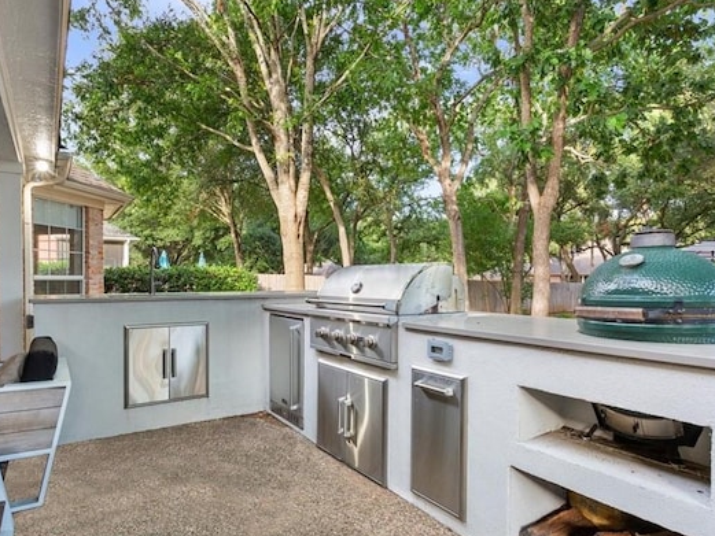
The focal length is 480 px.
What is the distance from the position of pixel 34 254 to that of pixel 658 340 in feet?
25.9

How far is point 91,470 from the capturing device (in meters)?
3.46

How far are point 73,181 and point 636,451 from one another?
25.5 ft

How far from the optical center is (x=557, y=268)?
21220 mm

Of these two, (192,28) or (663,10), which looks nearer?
(663,10)

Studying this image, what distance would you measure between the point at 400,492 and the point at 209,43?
921cm

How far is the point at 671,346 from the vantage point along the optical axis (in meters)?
1.91

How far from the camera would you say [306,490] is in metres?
3.20

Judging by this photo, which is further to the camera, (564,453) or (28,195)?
(28,195)

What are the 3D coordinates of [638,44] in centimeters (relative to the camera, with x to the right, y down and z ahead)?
(401, -319, 683)

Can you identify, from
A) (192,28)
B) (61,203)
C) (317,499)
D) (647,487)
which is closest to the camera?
(647,487)

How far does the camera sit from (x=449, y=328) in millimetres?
2735

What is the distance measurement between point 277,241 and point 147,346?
1641 centimetres

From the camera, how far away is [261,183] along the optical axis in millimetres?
15477

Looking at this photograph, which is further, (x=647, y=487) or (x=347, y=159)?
(x=347, y=159)

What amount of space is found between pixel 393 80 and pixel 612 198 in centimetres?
885

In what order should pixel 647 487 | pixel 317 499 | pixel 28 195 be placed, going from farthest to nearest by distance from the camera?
pixel 28 195 > pixel 317 499 > pixel 647 487

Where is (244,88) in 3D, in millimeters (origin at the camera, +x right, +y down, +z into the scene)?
(-2026, -3243, 8582)

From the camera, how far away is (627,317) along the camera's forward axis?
2.05 m

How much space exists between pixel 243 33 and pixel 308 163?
2.89m

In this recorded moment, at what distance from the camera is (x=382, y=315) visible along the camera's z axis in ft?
10.5

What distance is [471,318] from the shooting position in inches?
127

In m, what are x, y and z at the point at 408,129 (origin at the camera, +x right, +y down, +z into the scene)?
(1.13, -3.08, 10.61)
